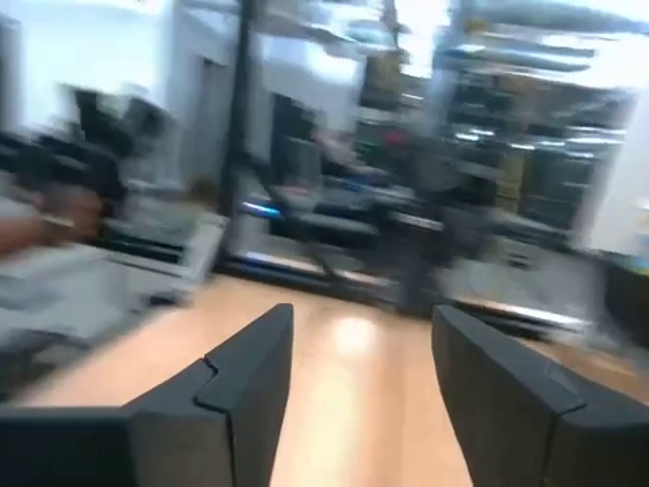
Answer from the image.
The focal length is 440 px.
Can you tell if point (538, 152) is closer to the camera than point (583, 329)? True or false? False
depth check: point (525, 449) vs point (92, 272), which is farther Point (92, 272)
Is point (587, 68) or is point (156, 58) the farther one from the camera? Point (156, 58)
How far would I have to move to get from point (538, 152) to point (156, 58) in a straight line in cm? 333 centimeters
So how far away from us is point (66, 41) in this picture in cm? 381 centimeters
